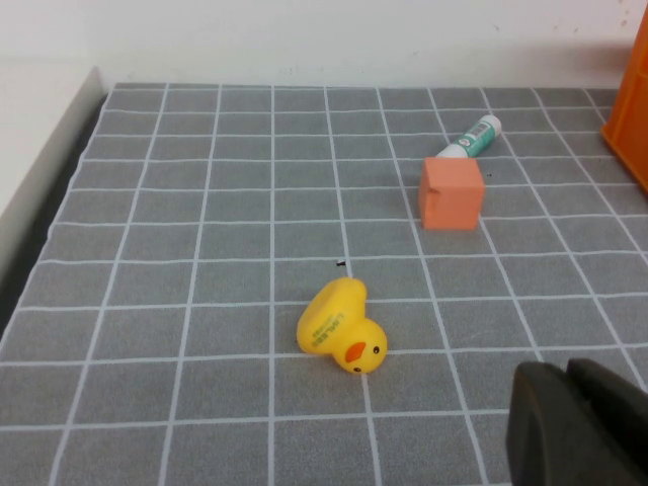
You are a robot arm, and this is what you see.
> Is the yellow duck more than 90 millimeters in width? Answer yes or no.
no
